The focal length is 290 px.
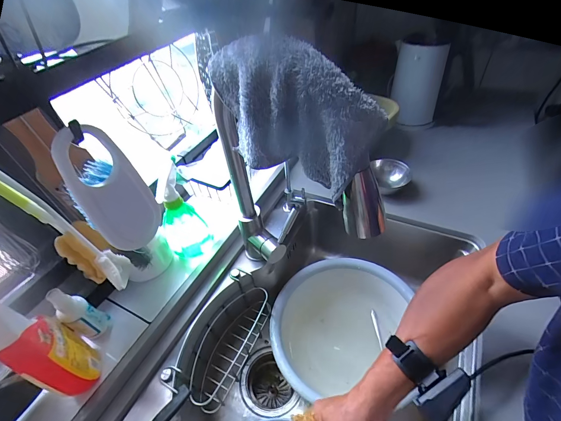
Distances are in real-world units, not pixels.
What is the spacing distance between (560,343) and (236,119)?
0.42 metres

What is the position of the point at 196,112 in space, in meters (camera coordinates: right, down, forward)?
(-0.165, -0.192, 0.561)

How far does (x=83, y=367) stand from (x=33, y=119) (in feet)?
1.10

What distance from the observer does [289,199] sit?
695 mm

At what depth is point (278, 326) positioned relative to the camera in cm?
60.4

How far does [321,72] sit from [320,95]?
0.02 meters

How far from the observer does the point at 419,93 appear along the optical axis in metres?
0.80

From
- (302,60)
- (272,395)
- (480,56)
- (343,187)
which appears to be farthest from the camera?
(480,56)

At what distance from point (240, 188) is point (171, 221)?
14.7cm

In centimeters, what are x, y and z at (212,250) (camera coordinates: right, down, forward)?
(-14.0, 8.2, 59.0)

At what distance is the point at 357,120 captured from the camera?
28.0cm

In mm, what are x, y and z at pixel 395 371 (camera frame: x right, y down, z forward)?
(151, 212, 376)

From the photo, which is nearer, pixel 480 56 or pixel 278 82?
pixel 278 82

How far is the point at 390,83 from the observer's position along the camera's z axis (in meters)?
0.90

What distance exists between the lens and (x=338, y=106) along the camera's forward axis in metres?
0.28

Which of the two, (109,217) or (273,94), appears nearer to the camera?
(109,217)

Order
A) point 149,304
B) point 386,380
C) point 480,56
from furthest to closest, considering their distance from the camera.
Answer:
point 480,56, point 149,304, point 386,380

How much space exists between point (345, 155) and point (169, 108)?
41.6 centimetres

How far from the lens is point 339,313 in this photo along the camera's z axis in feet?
2.33

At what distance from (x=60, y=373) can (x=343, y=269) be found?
0.55 metres

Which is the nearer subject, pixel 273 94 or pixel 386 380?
pixel 273 94

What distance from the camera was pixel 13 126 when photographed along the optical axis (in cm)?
33.5

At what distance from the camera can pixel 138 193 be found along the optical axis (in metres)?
0.20
